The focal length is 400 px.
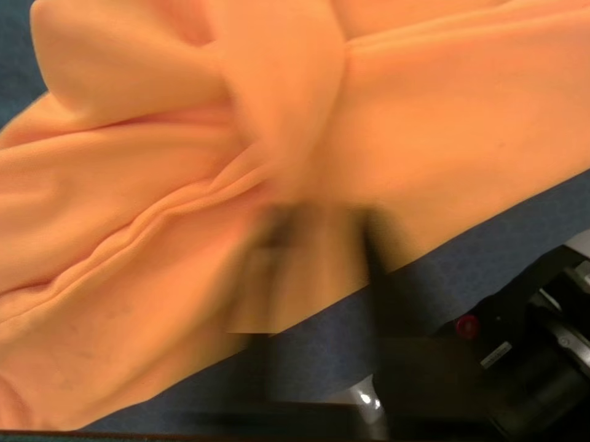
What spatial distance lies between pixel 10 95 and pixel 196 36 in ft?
0.270

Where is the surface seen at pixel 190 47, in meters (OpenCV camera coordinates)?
(-0.038, -0.063, 0.146)

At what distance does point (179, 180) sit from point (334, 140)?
2.51 inches

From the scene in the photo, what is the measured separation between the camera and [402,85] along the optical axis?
158 mm

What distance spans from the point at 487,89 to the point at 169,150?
4.99 inches

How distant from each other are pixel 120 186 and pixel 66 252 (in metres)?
0.035

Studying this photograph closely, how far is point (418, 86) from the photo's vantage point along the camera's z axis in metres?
0.158

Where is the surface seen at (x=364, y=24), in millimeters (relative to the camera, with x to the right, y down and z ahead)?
(26, -73, 149)

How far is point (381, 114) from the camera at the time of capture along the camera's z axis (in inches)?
6.31

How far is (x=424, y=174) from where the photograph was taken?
0.163 m

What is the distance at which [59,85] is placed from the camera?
0.483 ft

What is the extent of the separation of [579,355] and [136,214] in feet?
1.781

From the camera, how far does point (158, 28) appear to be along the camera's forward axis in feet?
0.473

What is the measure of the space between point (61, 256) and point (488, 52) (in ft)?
0.612

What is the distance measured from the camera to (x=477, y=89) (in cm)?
15.8

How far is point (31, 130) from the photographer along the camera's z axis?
156mm

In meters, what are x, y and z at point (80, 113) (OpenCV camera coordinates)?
(-0.082, -0.041, 0.151)

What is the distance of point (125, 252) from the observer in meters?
0.159
